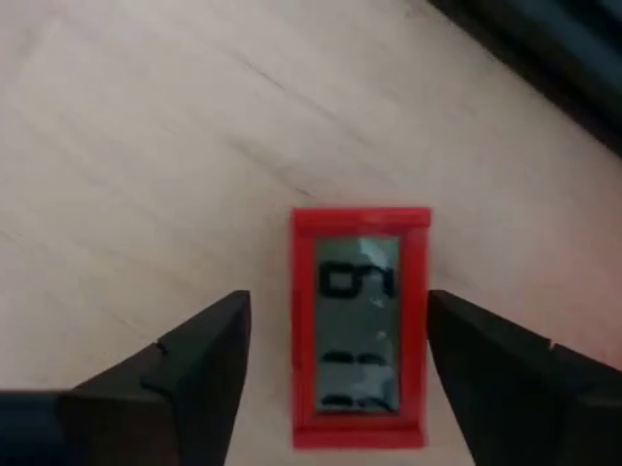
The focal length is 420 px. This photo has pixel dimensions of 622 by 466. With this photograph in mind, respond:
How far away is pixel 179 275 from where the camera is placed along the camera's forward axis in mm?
112

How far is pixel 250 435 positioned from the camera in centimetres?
11.6

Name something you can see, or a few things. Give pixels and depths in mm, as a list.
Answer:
- grey display (360,322): 98 mm

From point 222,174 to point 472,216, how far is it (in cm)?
6.8

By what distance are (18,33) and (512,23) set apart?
0.125 m

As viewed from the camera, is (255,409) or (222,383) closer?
(222,383)

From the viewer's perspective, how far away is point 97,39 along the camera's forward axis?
10.7cm

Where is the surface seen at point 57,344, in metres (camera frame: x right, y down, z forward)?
(-0.069, 0.030, 0.111)

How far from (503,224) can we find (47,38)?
0.130m

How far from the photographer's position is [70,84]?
107mm

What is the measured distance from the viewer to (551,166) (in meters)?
0.116

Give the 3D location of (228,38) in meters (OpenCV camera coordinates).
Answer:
(-0.021, -0.051, 0.109)

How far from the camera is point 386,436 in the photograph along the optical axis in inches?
3.92

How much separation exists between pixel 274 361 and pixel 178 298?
0.103ft

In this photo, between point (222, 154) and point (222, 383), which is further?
point (222, 154)

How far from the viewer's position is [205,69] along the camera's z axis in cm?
10.9

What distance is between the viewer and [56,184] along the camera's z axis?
0.108 metres
